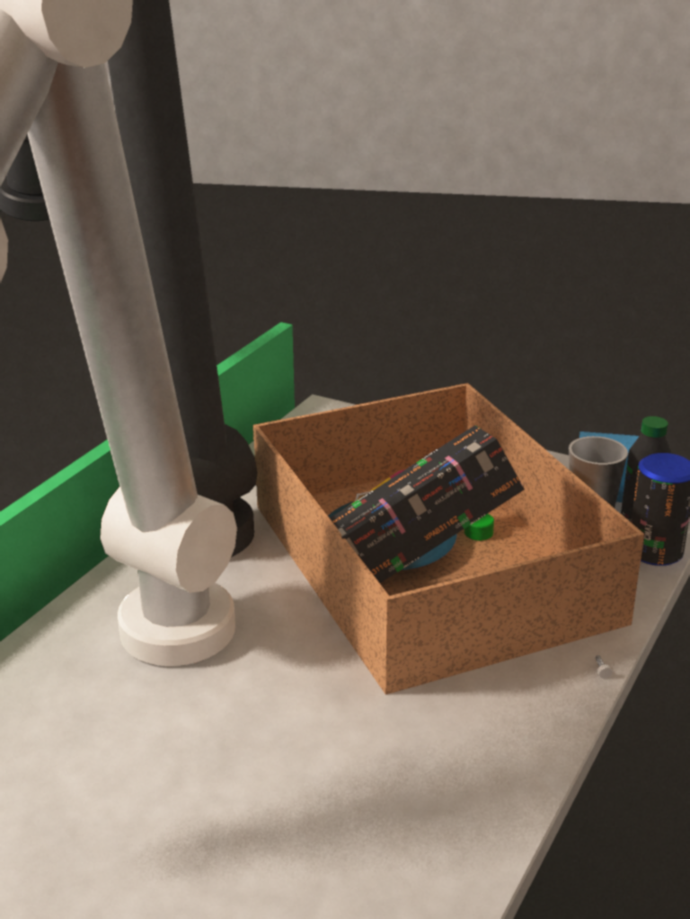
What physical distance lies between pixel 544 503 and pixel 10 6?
2.775 ft

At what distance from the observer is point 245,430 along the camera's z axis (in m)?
1.787

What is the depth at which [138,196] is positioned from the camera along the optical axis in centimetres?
130.0

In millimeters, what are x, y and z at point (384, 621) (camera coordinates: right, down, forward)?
(39, 161, 1217)

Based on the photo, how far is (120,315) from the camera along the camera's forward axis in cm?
108.8

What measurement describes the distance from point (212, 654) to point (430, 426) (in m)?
0.478

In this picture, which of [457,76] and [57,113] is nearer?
[57,113]

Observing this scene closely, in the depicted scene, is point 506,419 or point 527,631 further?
point 506,419

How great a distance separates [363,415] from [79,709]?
54.1 centimetres

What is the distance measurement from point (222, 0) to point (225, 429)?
11.966 feet

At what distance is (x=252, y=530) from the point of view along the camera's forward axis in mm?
1501

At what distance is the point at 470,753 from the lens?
3.876 ft

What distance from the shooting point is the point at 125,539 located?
1257mm

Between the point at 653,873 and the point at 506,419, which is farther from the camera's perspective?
the point at 653,873

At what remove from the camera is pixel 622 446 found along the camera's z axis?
1485mm

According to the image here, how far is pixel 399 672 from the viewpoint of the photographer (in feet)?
4.100

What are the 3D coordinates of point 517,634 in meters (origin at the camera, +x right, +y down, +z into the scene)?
(0.183, 0.185, 1.292)
